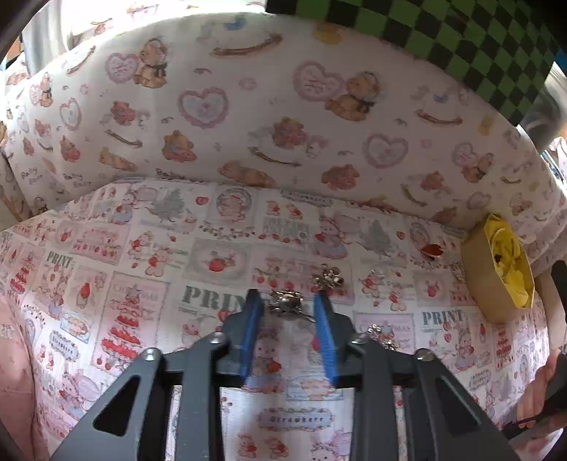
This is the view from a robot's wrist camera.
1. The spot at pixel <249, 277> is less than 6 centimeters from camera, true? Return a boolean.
false
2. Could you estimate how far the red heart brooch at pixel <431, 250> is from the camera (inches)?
6.9 inches
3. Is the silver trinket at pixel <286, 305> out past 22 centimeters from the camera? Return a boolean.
false
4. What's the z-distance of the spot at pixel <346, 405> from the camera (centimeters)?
10.1 centimeters
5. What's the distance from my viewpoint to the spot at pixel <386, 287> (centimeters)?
15.3 centimeters
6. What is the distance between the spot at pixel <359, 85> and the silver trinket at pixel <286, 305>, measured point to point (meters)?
0.139 meters
